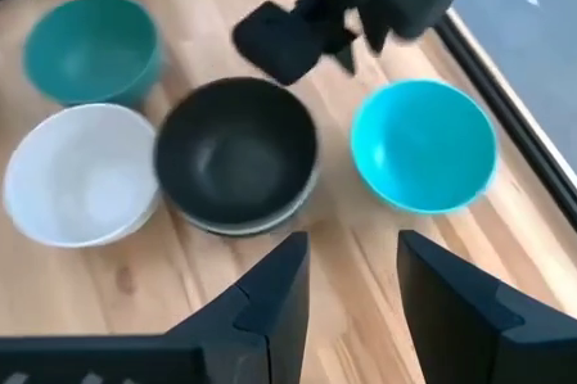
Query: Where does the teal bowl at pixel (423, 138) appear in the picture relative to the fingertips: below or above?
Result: In the picture, the teal bowl at pixel (423, 138) is above the fingertips.
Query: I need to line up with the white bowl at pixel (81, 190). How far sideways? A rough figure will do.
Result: From here, 11 inches to the left.
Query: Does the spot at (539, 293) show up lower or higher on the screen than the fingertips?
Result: In the photo, the spot at (539, 293) appears lower than the fingertips.
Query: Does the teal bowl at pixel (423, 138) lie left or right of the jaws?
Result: Right!
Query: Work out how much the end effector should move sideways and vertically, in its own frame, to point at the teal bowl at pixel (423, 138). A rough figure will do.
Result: Move the gripper 4 inches to the right and 3 inches down.
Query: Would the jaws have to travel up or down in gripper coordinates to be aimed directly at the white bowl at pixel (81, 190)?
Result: The gripper should go down.
